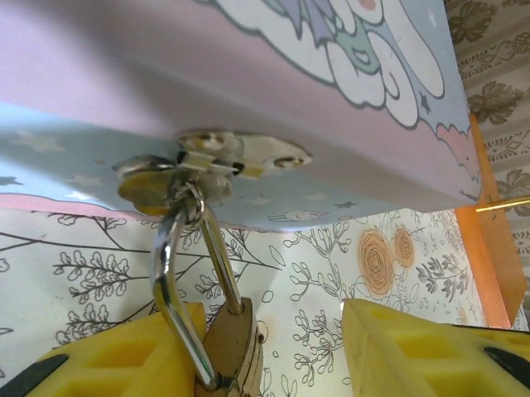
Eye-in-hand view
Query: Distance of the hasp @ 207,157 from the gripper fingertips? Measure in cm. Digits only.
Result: 6.0
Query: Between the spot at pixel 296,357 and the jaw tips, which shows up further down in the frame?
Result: the spot at pixel 296,357
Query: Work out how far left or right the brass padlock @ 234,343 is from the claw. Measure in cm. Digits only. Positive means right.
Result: -1.0
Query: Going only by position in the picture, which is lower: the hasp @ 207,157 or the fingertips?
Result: the fingertips
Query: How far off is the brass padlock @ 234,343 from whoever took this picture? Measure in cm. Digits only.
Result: 8.0
